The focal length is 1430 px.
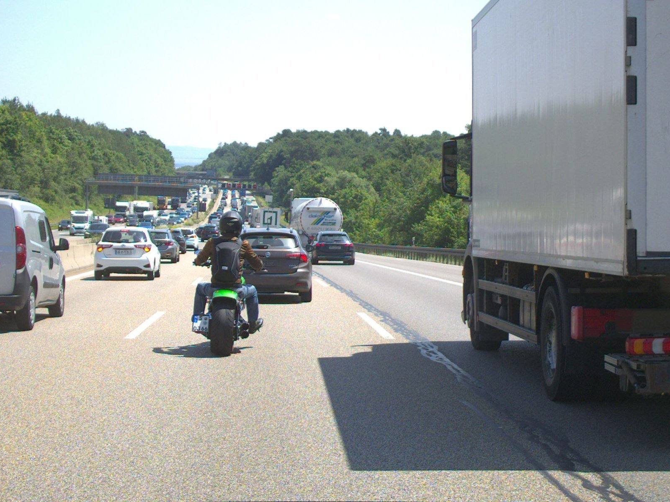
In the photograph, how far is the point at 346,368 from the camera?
15.2 m

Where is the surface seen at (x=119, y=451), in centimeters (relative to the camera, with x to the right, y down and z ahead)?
(-143, 133, 951)

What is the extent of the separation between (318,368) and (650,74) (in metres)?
6.83

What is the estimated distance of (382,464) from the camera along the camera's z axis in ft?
30.1

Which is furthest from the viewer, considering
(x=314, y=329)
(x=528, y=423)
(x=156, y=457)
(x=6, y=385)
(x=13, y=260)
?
(x=314, y=329)

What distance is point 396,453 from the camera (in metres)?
9.48

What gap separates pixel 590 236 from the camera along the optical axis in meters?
10.9

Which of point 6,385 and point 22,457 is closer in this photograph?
point 22,457

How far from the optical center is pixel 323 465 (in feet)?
29.8

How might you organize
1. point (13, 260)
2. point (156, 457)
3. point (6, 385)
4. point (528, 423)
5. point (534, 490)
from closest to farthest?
point (534, 490), point (156, 457), point (528, 423), point (6, 385), point (13, 260)

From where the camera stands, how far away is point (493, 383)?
45.4 ft

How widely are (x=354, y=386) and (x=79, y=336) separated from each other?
6519 millimetres

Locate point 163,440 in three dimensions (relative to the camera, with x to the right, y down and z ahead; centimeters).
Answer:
(-120, 132, 1002)

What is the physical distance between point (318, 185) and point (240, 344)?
6385 centimetres

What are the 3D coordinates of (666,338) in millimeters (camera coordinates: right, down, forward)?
(2111, 554, 9179)

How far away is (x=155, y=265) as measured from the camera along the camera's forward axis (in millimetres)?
39196

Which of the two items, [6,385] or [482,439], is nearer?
[482,439]

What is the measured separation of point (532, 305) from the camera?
1529 cm

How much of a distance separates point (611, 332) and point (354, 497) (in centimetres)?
351

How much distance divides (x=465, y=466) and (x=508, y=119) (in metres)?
6.56

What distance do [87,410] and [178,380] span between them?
2.30m

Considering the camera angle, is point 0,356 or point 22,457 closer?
point 22,457

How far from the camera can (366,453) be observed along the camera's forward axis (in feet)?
31.2
